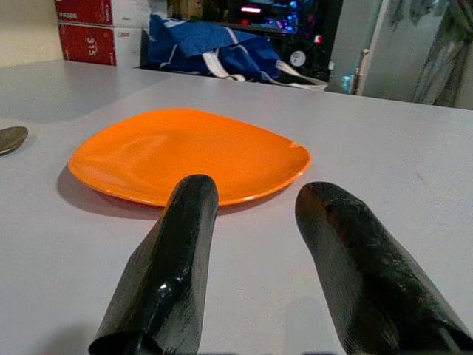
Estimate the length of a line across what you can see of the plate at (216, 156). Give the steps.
Real size ≈ 22.1 cm
Endpoints: (70, 158), (309, 155)
Size in the image = √((309 − 70)² + (158 − 155)²) = 239 px
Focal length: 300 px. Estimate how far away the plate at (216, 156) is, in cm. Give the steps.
Depth = focal length × real size / size in the image = 300 × 22.1 / 239 = 27.7 cm
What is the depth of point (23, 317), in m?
0.142
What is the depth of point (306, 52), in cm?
94.7
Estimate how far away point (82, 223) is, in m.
0.204
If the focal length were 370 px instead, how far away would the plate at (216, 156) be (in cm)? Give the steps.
Depth = focal length × real size / size in the image = 370 × 22.1 / 239 = 34.2 cm
